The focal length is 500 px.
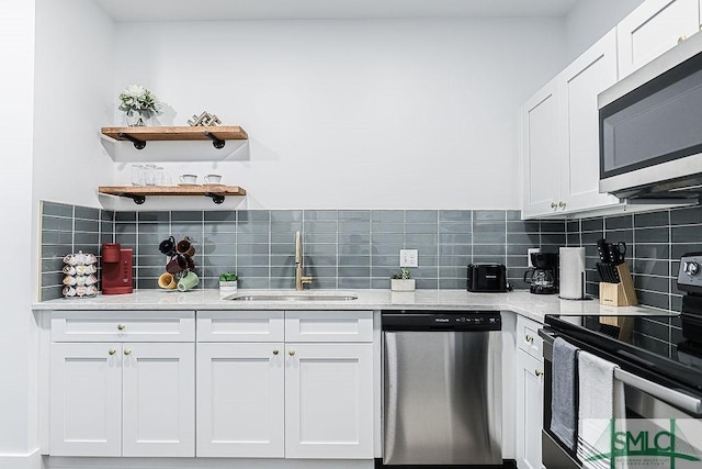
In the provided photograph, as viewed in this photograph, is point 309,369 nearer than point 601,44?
No

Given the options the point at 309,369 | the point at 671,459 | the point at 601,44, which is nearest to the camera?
the point at 671,459

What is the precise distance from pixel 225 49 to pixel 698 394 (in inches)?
119

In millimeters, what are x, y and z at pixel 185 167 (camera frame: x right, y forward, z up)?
(-1044, 3170, 423)

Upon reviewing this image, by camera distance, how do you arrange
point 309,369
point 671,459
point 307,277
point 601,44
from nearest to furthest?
point 671,459, point 601,44, point 309,369, point 307,277

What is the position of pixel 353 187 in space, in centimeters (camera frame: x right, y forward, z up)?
(2, 313, 29)

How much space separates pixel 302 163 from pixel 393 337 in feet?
4.20

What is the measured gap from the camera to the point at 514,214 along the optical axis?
3.11m

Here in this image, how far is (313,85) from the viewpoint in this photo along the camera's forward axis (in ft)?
10.3

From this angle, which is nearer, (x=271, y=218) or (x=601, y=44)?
(x=601, y=44)

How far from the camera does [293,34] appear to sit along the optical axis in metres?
3.16

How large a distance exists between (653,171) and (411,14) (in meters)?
2.05

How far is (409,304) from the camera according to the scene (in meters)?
2.44

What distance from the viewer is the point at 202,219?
3.15 m

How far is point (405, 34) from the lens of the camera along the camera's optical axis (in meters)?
3.14

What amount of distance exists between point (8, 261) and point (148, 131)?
3.35 ft

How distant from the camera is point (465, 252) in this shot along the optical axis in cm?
311

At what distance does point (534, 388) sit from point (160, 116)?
265 centimetres

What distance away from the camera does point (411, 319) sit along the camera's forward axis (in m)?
2.44

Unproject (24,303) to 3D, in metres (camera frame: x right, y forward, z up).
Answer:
(-1.60, 2.46, -0.34)

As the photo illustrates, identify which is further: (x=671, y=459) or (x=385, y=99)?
(x=385, y=99)

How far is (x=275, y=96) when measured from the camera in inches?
124

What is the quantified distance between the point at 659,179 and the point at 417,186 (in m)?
1.74
